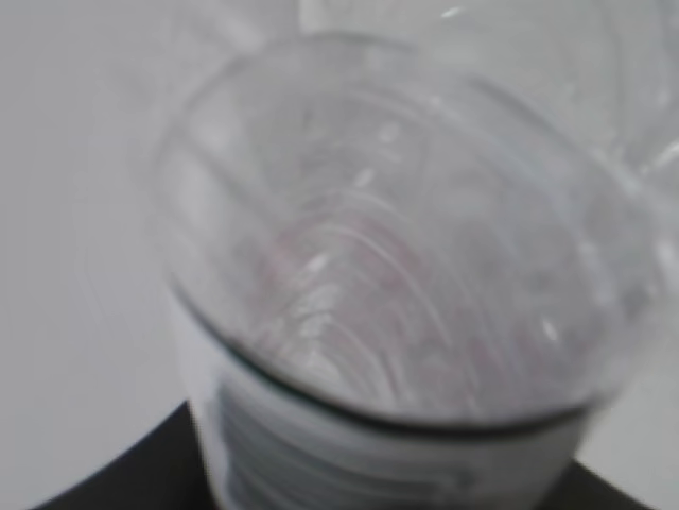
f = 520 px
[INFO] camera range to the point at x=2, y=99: 311 millimeters.
